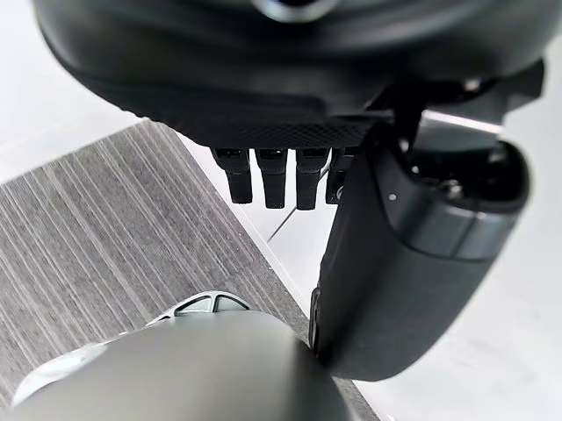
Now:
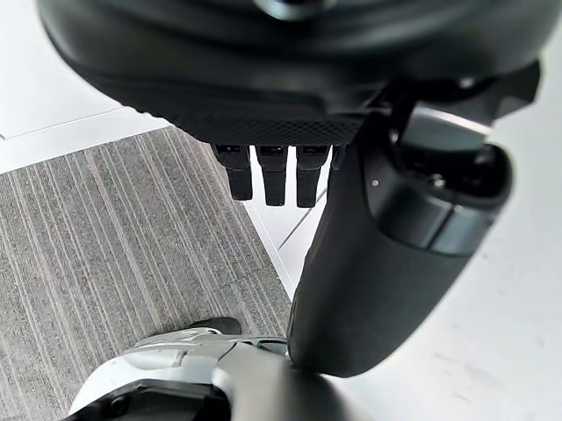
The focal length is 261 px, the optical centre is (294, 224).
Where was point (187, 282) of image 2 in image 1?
[180, 288]
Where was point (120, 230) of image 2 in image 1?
[100, 245]
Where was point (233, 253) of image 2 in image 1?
[221, 250]
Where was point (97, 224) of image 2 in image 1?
[74, 243]
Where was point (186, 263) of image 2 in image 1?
[176, 269]
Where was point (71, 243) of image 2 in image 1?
[50, 267]
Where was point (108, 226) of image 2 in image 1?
[86, 244]
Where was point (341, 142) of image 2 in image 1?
on the gripper
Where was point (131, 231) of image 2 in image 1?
[111, 245]
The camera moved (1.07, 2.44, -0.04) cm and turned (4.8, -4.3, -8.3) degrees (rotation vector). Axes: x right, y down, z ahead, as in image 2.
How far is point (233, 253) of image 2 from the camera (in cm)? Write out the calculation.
Same point in image 1: (221, 250)
Lens distortion: small
Corrected for the turn = (221, 250) rotated by (-4.8, 4.3, 8.3) degrees = (237, 262)
Shift in y = 262 − 253 = 9 px, too small to triangulate
Depth ≈ 63.7 cm
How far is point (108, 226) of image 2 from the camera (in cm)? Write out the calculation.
Same point in image 1: (86, 244)
Lens distortion: small
Corrected for the turn = (86, 244) rotated by (-4.8, 4.3, 8.3) degrees = (113, 237)
Shift in y = 237 − 226 = 11 px
Pixels from centre = 237 − 224 = 13 px
Depth = (focal length × move down − pixels from centre × move ahead) / shift = (261 × 2.44 − 13 × (-0.04)) / 11 = (636.84 − (-0.52)) / 11 = 637.36 / 11 = 57.9 cm
